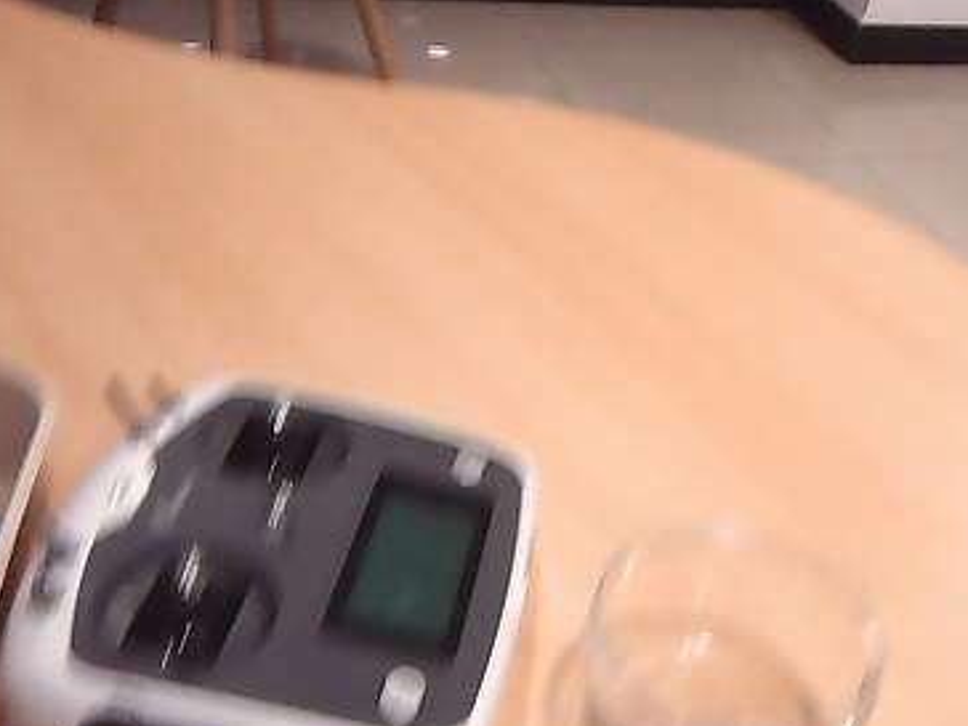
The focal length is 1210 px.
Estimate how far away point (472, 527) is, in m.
0.44
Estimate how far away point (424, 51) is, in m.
2.75
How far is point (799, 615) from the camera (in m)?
0.48
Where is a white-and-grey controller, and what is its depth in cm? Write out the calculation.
Location: (277, 586)
Edge pixels: (39, 559), (509, 649)
Size in pixels = sqrt((509 - 39)^2 + (649 - 559)^2) = 479 px
Real size ≈ 14.7 cm
Distance from the camera = focal length * real size / size in pixels = 1210 * 14.7 / 479 = 37.1 cm
